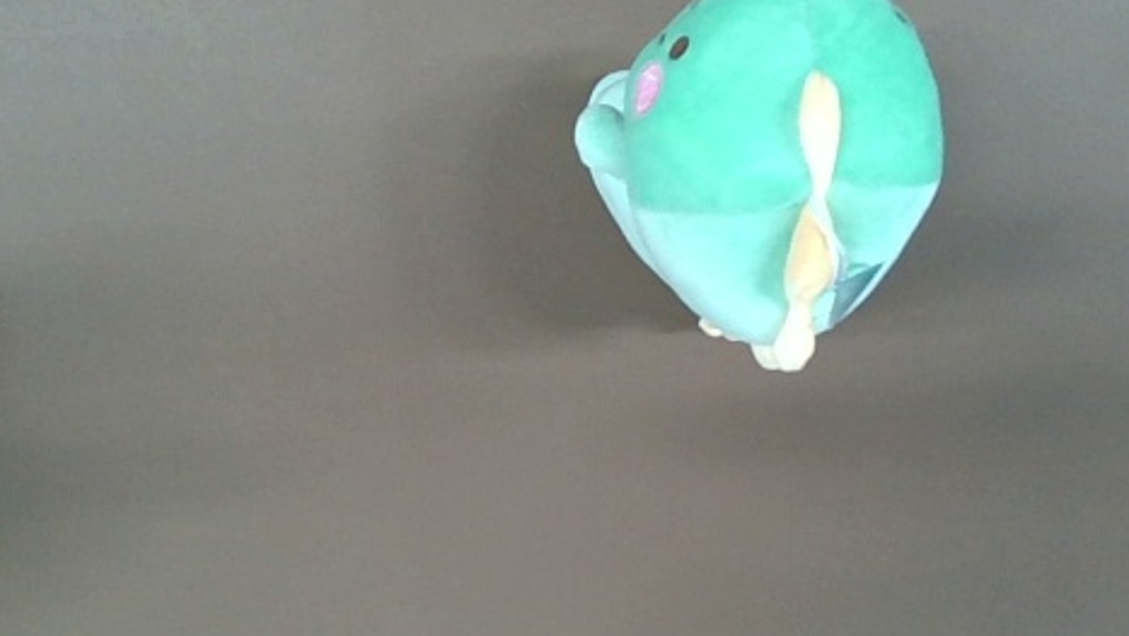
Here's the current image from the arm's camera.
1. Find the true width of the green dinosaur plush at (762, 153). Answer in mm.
111
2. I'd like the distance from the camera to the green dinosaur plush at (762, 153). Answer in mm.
279
